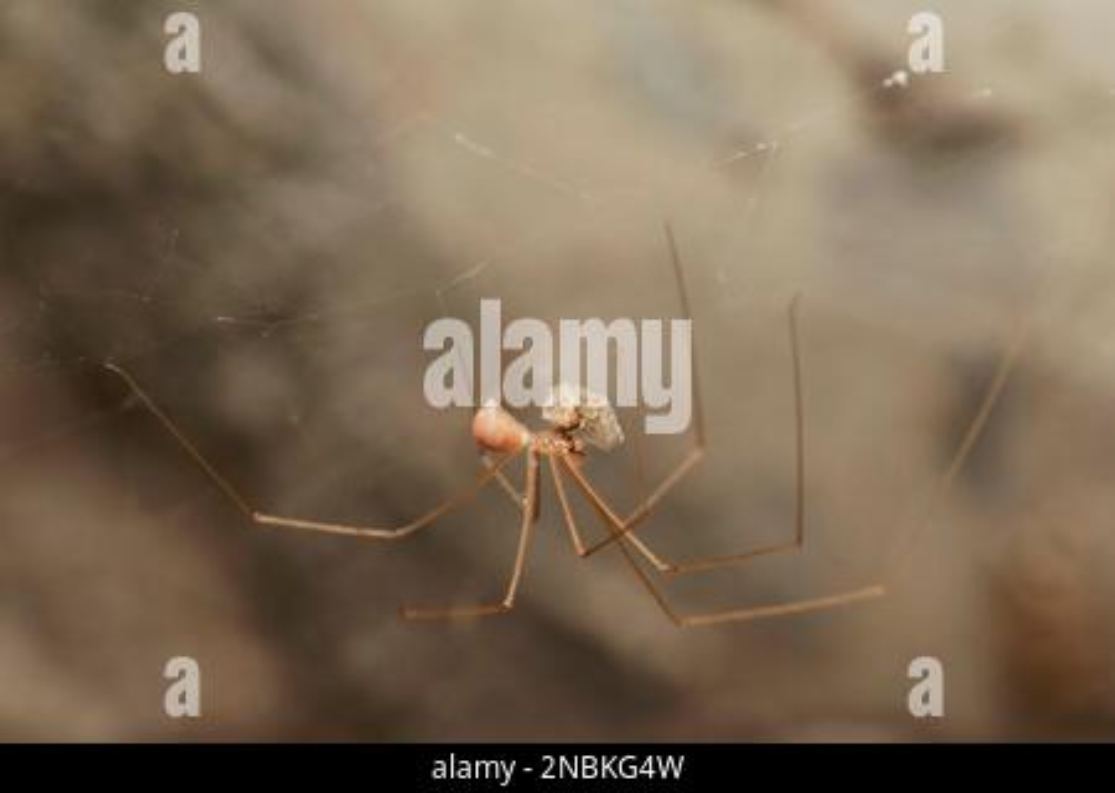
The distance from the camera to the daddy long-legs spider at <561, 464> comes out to 11 cm.
